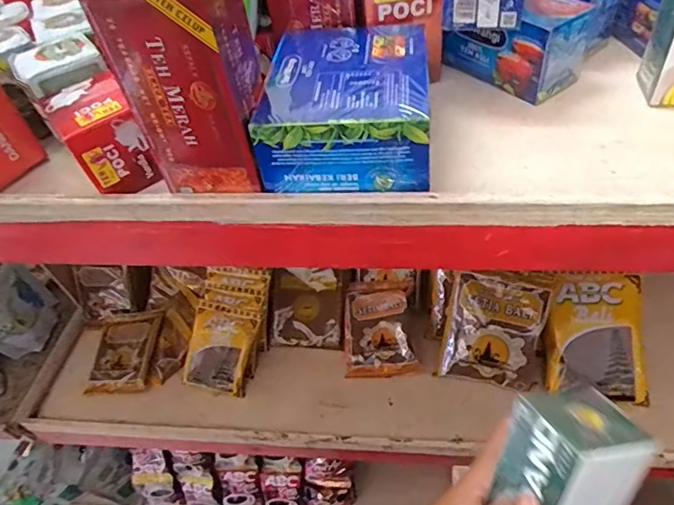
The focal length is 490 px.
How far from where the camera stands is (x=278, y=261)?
1.231ft

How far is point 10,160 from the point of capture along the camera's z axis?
395 mm

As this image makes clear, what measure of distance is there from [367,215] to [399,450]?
0.41 m

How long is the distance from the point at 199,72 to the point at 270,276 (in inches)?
18.69

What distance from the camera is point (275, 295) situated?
2.409 feet

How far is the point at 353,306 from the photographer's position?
730mm

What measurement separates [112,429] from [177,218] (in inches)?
19.55

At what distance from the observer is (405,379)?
0.67m

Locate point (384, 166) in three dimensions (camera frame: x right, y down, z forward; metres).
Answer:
(0.030, -0.053, 0.306)

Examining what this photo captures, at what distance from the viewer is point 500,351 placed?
2.011 ft

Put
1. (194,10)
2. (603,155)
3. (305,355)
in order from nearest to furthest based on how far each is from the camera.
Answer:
(194,10) → (603,155) → (305,355)

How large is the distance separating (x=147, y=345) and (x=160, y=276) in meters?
0.11

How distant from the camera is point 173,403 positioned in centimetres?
71.8

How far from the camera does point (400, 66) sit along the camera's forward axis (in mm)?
322

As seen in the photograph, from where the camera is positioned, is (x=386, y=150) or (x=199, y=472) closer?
(x=386, y=150)

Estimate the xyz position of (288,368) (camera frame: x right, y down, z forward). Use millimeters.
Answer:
(-69, 169, 719)

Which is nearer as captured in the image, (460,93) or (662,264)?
(662,264)

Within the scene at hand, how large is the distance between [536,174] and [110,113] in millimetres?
287

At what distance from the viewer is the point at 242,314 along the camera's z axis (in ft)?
2.35

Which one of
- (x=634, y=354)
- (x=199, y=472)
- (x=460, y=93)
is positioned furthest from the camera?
(x=199, y=472)

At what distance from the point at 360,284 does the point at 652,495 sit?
0.73 meters

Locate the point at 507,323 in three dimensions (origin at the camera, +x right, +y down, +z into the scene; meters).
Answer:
(0.217, 0.091, 0.613)

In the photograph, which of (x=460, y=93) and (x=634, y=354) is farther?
(x=634, y=354)
